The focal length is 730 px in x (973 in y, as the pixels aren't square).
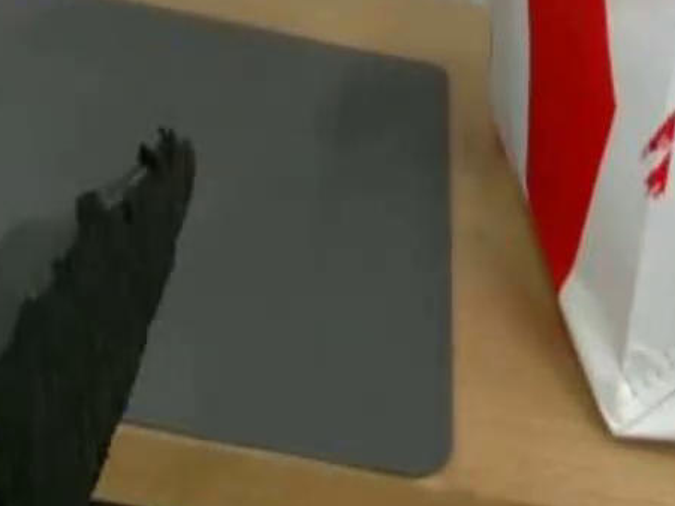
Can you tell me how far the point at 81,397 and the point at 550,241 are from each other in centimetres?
21.8

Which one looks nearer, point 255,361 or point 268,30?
point 255,361

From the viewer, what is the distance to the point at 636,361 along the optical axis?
0.794 ft

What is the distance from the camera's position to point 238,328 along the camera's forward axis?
28.7 cm

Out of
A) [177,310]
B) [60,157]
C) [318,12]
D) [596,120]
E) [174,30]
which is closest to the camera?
[596,120]

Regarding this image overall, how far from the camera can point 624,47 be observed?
227 millimetres

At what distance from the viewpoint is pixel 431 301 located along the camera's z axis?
12.31 inches

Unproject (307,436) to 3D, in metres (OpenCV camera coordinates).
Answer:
(-0.009, 0.045, 0.247)

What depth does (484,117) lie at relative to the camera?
499mm

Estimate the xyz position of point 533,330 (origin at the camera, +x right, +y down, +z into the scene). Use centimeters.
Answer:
(8.3, 2.4, 30.2)

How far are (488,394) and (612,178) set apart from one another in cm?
7.6

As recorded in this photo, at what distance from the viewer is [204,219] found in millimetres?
345

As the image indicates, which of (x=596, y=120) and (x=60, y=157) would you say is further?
(x=60, y=157)

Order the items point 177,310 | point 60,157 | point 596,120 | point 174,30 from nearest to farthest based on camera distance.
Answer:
point 596,120, point 177,310, point 60,157, point 174,30

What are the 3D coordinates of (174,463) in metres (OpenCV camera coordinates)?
(-0.051, 0.050, 0.247)

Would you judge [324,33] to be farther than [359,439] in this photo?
Yes

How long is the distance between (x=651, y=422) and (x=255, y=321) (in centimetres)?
15.0

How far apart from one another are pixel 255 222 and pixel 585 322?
159mm

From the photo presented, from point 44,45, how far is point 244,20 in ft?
0.540

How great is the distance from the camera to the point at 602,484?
0.783ft

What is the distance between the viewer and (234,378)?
265mm

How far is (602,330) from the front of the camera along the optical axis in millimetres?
251

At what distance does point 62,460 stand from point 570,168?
0.686 ft
